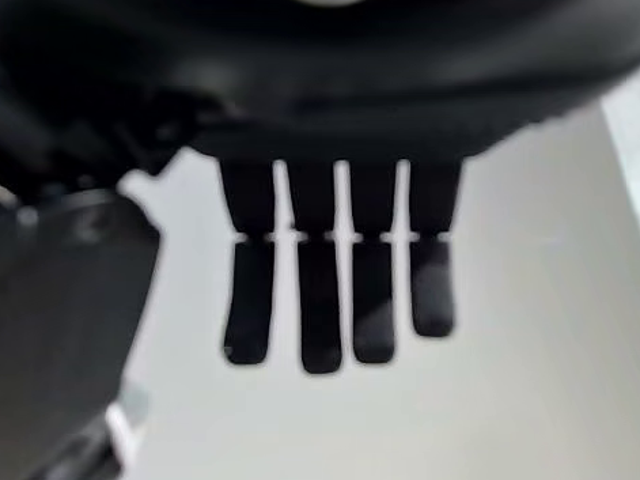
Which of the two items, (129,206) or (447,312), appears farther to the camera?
(447,312)

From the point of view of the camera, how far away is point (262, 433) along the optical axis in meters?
0.496

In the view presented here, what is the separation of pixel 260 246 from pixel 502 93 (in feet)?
0.257

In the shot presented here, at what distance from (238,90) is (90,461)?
92mm

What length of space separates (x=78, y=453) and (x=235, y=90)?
90 millimetres

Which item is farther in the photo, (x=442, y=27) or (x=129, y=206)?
(x=129, y=206)

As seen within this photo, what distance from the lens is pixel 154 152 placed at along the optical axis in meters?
0.076

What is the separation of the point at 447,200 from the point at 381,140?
40mm

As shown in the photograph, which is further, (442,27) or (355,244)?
(355,244)

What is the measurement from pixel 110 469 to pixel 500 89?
0.121 m

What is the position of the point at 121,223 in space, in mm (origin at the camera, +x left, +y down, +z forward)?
(35, -3, 78)

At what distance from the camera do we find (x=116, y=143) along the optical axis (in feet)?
0.239

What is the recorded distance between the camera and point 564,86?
0.058 metres

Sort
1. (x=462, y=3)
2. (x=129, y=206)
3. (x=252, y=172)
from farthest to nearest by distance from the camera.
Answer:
1. (x=252, y=172)
2. (x=129, y=206)
3. (x=462, y=3)

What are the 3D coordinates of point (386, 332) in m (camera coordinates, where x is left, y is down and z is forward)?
(-0.019, 0.026, 0.115)

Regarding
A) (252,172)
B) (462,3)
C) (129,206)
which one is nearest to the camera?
(462,3)

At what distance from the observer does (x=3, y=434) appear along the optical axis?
0.079 m

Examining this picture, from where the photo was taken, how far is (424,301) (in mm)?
111

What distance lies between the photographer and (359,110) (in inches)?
2.48

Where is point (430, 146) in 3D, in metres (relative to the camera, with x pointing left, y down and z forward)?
(-0.021, -0.018, 0.076)

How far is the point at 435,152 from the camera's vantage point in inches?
3.08

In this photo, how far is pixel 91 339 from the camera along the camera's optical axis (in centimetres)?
8.6

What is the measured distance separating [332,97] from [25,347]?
6.7cm
